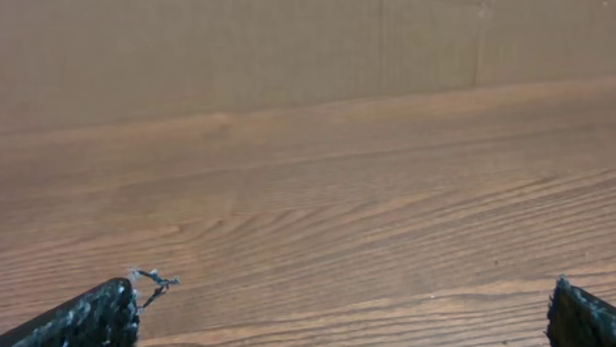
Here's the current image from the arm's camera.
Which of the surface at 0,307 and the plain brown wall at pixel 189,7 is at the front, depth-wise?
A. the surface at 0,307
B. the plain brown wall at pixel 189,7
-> A
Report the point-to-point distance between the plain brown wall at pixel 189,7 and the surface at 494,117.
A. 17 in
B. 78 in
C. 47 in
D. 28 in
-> A
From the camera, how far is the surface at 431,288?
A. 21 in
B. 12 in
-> B
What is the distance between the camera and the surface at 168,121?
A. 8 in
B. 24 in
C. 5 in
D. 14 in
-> B
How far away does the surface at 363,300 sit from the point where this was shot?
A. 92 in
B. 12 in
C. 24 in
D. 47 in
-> B
